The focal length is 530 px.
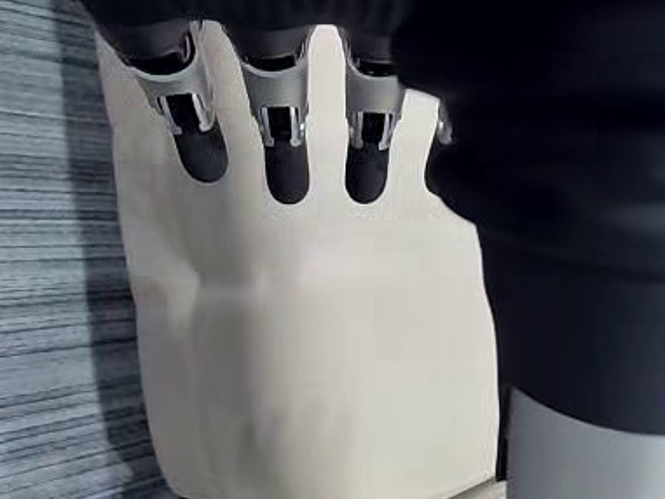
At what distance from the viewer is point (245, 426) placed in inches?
15.72

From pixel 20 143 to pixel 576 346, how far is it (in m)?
0.658

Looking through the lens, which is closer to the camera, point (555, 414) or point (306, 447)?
point (555, 414)

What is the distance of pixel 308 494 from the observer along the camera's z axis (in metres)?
0.357

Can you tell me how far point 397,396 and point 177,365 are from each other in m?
0.258

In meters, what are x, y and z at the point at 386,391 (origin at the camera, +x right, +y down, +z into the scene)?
(0.036, 0.094, 0.344)

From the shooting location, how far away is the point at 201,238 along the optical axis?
18.03 inches

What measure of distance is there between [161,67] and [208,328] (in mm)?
343

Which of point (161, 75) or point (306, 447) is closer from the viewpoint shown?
point (161, 75)

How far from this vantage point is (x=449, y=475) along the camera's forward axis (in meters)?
0.342

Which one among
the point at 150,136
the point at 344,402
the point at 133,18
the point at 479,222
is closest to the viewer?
the point at 479,222

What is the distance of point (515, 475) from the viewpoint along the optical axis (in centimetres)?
7.5

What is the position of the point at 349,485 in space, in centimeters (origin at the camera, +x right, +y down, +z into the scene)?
(1.2, 15.8, 34.8)

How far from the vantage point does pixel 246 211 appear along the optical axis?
39.4 centimetres

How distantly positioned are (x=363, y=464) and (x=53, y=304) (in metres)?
0.406

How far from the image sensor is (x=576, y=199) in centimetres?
5.1

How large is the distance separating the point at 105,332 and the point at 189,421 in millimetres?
171

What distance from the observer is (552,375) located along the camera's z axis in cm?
6.1

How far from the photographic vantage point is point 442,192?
0.066 m

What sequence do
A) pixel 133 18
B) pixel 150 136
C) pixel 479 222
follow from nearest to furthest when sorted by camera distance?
pixel 479 222 → pixel 133 18 → pixel 150 136

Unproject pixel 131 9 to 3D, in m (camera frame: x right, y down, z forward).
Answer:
(-0.034, -0.041, 0.097)

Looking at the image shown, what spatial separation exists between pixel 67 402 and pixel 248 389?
298mm

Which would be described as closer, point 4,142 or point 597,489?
point 597,489
